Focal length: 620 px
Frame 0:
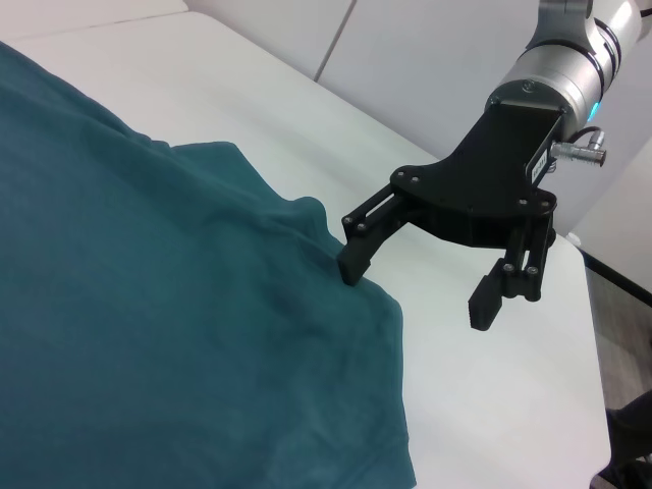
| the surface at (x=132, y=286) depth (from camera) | 0.37 m. |
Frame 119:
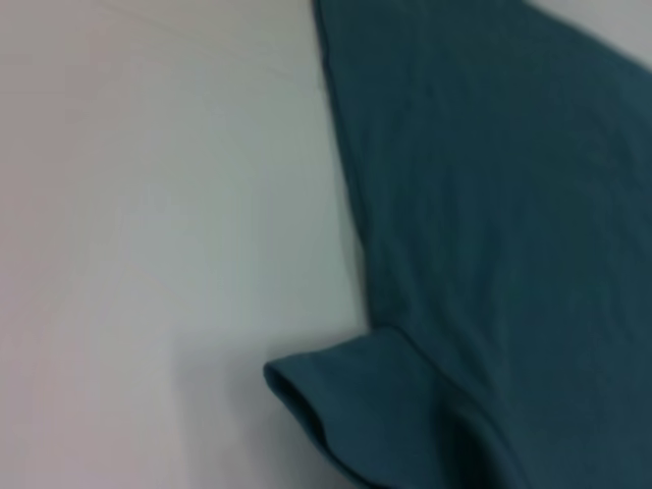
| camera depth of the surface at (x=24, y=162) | 0.24 m. |
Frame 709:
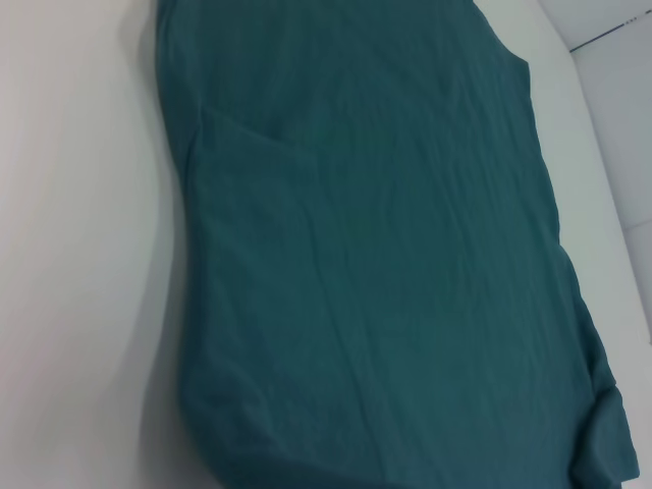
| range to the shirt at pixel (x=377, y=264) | 0.34 m. |
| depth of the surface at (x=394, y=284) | 0.35 m. |
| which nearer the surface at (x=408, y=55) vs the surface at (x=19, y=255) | The surface at (x=19, y=255). |
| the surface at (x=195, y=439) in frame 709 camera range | 0.21 m. |
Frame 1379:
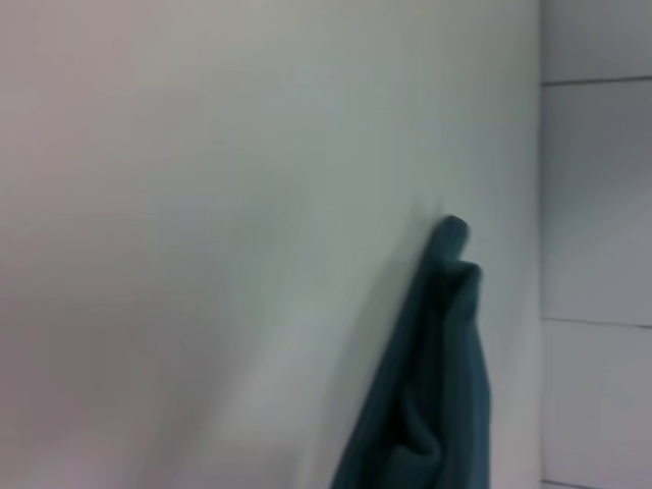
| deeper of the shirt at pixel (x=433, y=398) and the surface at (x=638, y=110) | The surface at (x=638, y=110). |
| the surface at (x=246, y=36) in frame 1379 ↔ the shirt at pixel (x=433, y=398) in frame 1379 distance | 0.18 m. |
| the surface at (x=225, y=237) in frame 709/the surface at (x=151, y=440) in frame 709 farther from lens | The surface at (x=225, y=237) in frame 709. |
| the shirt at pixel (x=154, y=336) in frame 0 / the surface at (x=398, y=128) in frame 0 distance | 0.55 m. |
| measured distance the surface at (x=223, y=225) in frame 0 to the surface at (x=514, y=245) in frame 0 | 0.22 m. |
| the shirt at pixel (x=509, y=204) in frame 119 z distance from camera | 0.37 m. |
